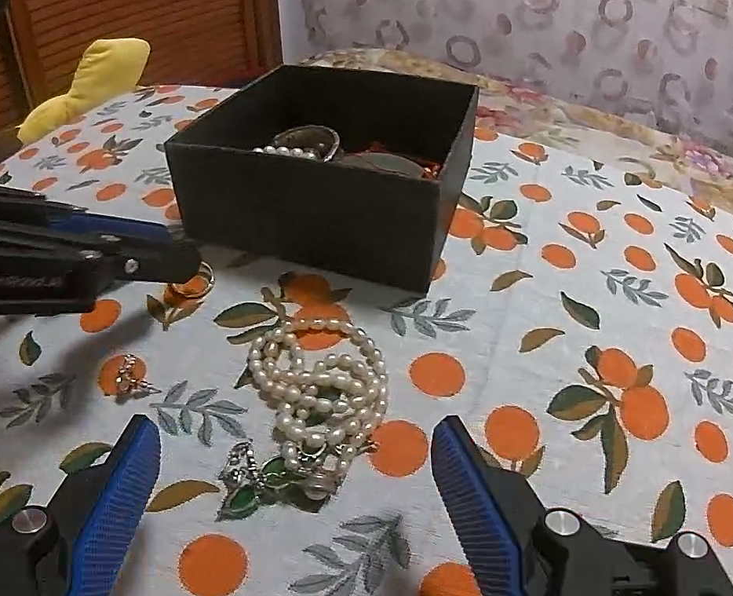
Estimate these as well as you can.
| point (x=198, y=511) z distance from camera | 13.6 cm |
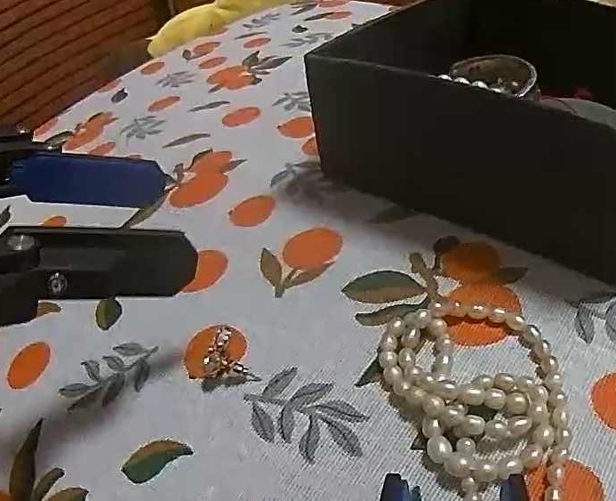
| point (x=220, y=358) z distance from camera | 16.8 cm |
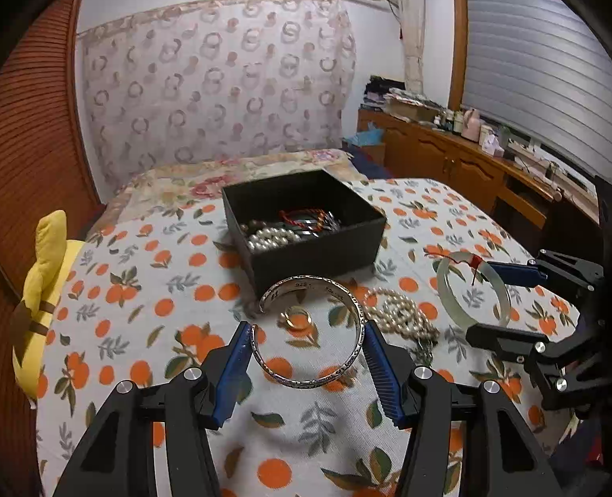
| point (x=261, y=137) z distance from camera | 193.4 cm |
